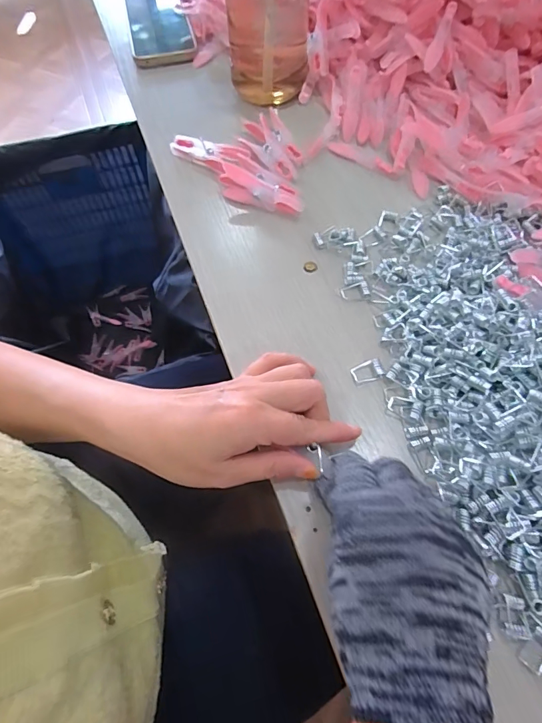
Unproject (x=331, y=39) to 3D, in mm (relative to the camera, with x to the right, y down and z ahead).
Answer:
(64, -340, 447)

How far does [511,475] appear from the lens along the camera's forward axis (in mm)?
268

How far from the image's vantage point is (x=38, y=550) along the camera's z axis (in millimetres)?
221

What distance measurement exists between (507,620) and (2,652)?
0.261 metres

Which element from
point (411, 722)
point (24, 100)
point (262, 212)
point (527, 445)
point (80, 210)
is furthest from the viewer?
point (24, 100)

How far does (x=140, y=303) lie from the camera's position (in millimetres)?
1181

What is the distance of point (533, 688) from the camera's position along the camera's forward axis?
0.760 ft

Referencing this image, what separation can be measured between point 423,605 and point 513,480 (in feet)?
0.401

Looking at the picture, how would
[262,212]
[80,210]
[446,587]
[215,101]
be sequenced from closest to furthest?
[446,587] < [262,212] < [215,101] < [80,210]

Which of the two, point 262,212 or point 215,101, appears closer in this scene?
point 262,212

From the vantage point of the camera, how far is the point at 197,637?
0.452 m

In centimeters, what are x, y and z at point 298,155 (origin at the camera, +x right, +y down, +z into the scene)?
(2.7, -20.3, 41.7)

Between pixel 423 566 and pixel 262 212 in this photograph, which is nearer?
pixel 423 566

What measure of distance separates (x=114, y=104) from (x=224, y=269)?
64.83 inches

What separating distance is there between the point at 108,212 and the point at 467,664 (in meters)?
1.225

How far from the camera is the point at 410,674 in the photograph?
175 mm

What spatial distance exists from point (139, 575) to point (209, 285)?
23.2cm

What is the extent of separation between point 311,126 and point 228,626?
539 mm

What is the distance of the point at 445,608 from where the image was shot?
186 mm

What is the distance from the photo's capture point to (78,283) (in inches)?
51.01

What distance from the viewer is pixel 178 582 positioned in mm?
470

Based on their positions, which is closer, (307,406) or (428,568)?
(428,568)

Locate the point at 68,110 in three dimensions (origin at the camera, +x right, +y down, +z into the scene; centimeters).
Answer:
(-77.0, -95.2, 160.9)
